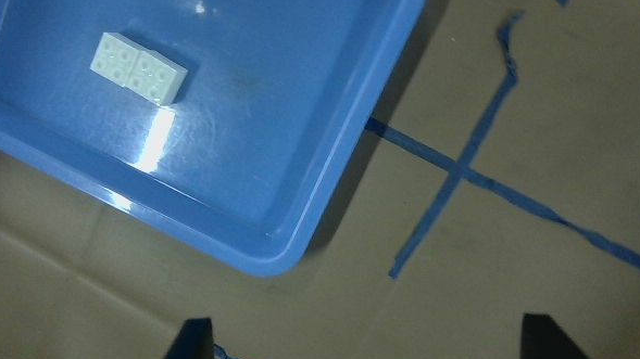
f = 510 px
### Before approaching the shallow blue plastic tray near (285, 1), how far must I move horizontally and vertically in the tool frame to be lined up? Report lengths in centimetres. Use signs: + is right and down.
[-4.4, -14.0]

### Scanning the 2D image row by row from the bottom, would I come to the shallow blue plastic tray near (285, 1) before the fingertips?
no

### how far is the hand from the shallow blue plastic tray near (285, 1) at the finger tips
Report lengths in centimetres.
27.6

